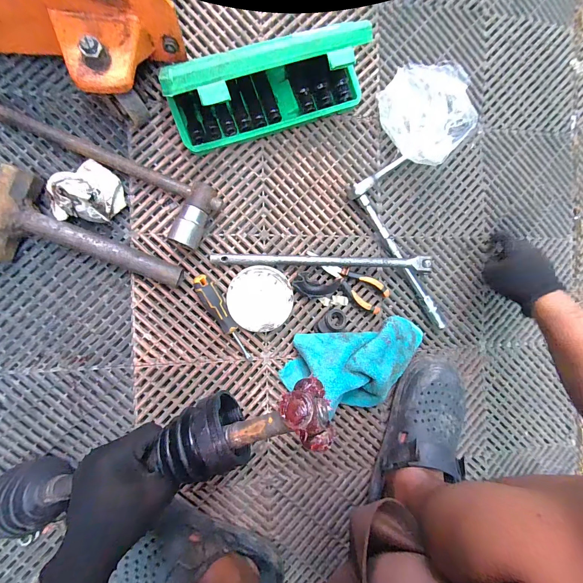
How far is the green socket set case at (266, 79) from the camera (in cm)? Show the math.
Opposite edges: (162, 93), (372, 39)
True size across the line of sight ≈ 31.1 cm
Size in the image = √((372 − 162)² + (93 − 39)²) = 217 px
Focal length ≈ 280 px
Depth = focal length × true size / size in the image = 280 × 31.1 / 217 = 40.1 cm
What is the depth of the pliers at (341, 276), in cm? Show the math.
Opposite edges: (305, 252), (389, 297)
True size across the line of sight ≈ 15.8 cm
Size in the image = √((389 − 305)² + (297 − 252)²) = 95 px
Depth = focal length × true size / size in the image = 280 × 15.8 / 95 = 46.6 cm
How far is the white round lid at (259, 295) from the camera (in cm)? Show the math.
Opposite edges: (225, 299), (293, 299)
True size across the line of sight ≈ 11.0 cm
Size in the image = 293 − 225 = 68 px
Depth = focal length × true size / size in the image = 280 × 11.0 / 68 = 45.3 cm
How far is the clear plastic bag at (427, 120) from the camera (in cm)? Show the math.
Opposite edges: (428, 65), (428, 165)
True size across the line of sight ≈ 16.1 cm
Size in the image = 165 − 65 = 100 px
Depth = focal length × true size / size in the image = 280 × 16.1 / 100 = 45.1 cm
